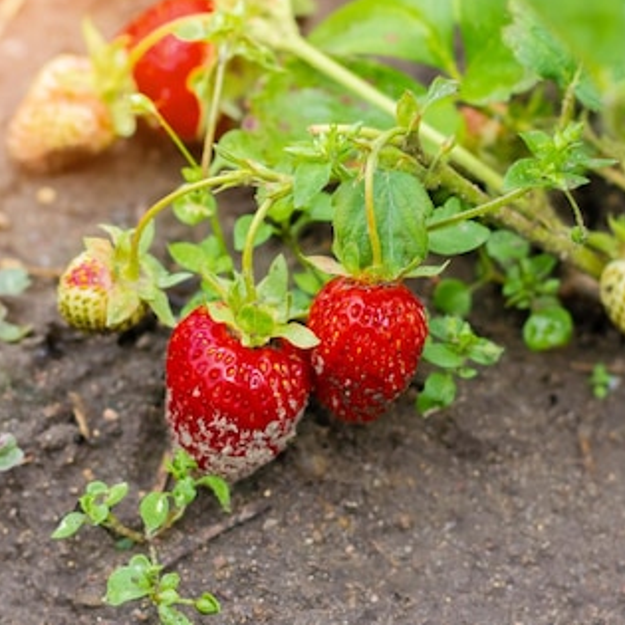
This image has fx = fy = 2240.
Input: Judging by the image, how wide do you think the ripe red strawberry near (233, 395) is?
Output: 2.9 centimeters
Input: How wide is the unripe white strawberry near (60, 118) where the fingers would close on it?
Output: 2.3 centimeters
Input: Who's farther from the camera here, the unripe white strawberry near (60, 118) or the ripe red strawberry near (233, 395)?
Output: The unripe white strawberry
Input: Judging from the image, how far is the ripe red strawberry near (233, 395) from the unripe white strawberry near (60, 118)?
Output: 10.6 centimeters
